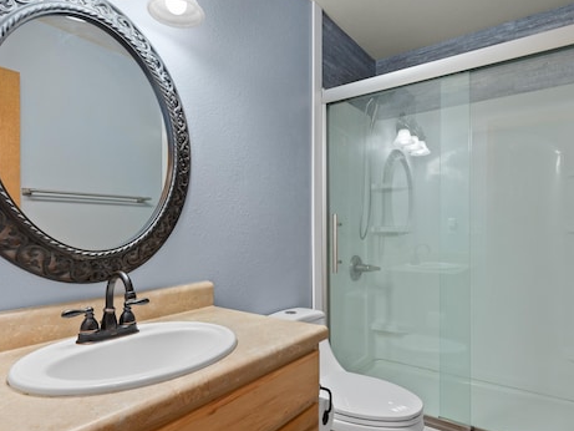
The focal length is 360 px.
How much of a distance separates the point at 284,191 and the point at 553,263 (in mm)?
1570

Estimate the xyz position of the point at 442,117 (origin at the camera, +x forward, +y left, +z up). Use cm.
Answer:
(187, -81, 50)

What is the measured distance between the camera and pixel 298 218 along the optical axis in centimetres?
192

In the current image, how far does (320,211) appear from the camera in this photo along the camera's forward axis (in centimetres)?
204

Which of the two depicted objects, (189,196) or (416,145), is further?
(416,145)

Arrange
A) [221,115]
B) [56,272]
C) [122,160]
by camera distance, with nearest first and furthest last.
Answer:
[56,272] → [122,160] → [221,115]

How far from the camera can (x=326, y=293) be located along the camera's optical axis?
6.80 ft

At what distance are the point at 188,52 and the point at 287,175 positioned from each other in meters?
0.71

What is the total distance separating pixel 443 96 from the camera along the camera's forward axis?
183 centimetres

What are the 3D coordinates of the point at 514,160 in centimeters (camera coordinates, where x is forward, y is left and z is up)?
(208, -133, 32)

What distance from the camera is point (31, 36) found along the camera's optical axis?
98 cm

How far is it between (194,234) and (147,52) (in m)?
0.63

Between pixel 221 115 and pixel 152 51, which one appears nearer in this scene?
pixel 152 51

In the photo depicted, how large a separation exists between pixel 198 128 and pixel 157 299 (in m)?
0.64

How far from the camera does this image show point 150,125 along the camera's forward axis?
1.24 m

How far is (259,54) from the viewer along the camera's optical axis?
1682 mm

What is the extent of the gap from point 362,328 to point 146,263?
1.43m

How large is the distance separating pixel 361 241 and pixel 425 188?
0.46 metres

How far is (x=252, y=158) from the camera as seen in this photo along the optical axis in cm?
161

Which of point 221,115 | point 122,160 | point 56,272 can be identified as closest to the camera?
point 56,272

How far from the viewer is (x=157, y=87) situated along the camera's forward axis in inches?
49.1

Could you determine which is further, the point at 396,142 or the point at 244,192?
the point at 396,142

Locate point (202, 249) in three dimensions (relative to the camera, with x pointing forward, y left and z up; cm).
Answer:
(138, 32, -13)
